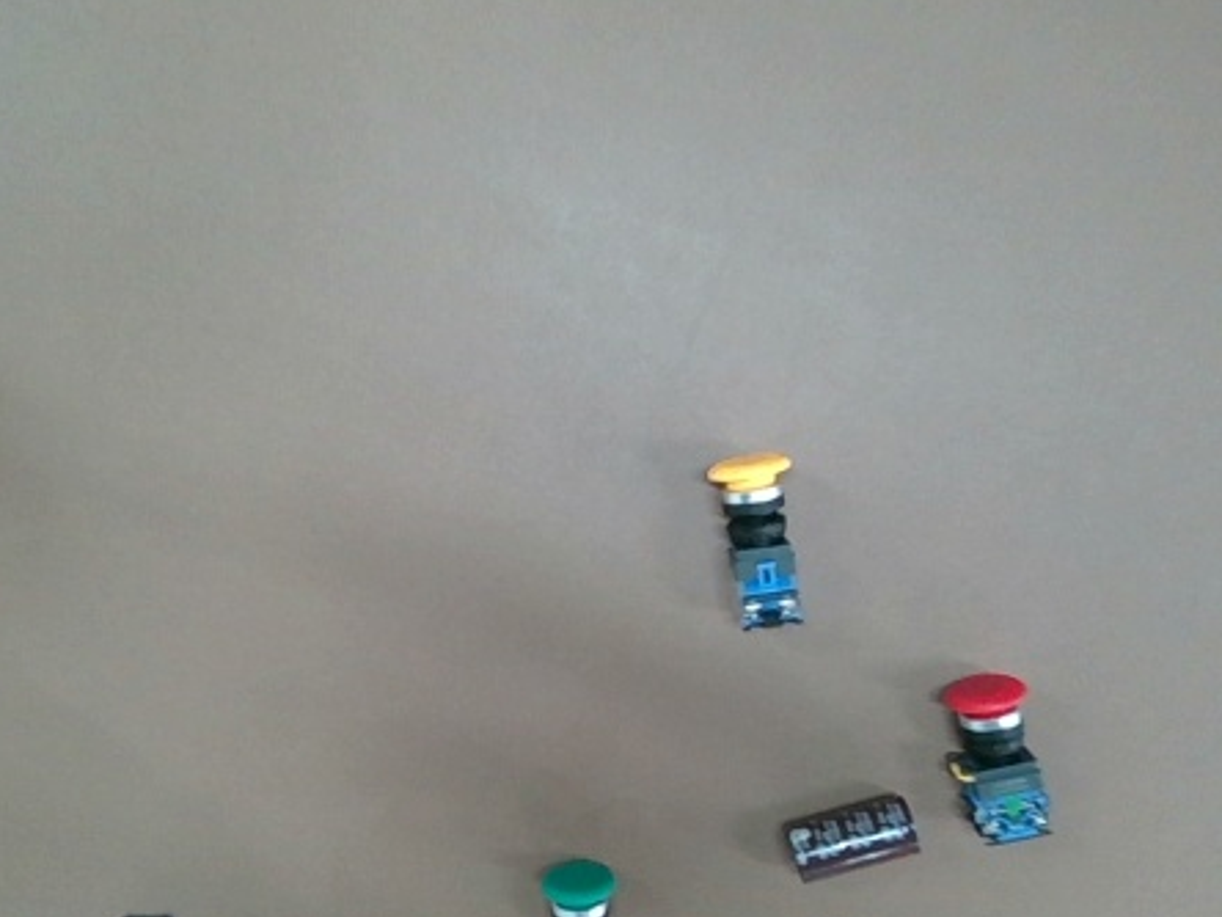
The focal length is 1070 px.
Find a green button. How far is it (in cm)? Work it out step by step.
Position in the image: (579, 882)
Edges: (543, 885), (615, 885)
Size in pixels = 615 - 543 = 72 px
Real size: about 3.7 cm
Depth = focal length * real size / size in pixels = 1070 * 3.7 / 72 = 55.0 cm
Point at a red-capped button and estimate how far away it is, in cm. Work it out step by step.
Position in the image: (983, 695)
Edges: (945, 695), (1027, 695)
Size in pixels = 1027 - 945 = 82 px
Real size: about 3.8 cm
Depth = focal length * real size / size in pixels = 1070 * 3.8 / 82 = 49.6 cm
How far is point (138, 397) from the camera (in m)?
0.546
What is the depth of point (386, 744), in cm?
56.3
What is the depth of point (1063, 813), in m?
0.543
